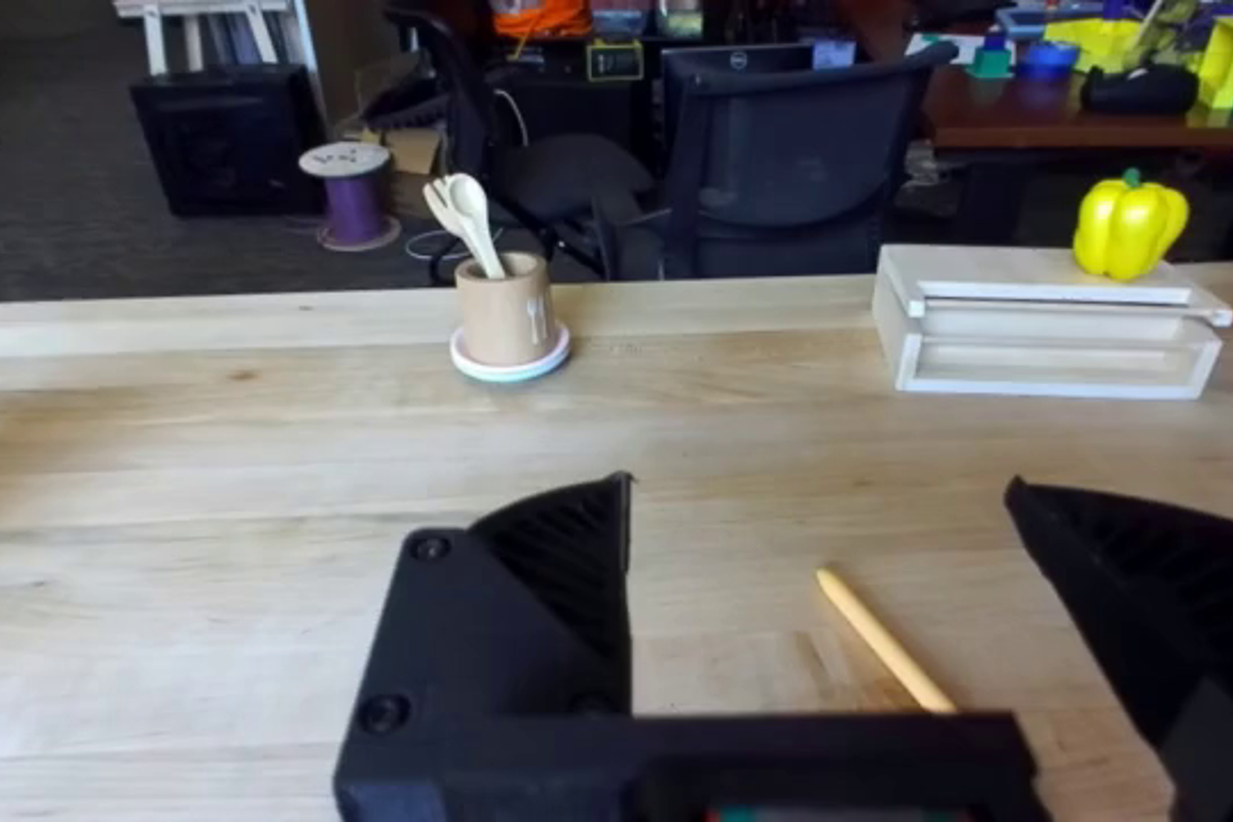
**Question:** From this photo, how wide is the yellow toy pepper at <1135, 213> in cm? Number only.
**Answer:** 5.8

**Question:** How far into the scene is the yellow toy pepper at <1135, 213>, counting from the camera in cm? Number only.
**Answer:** 49.7

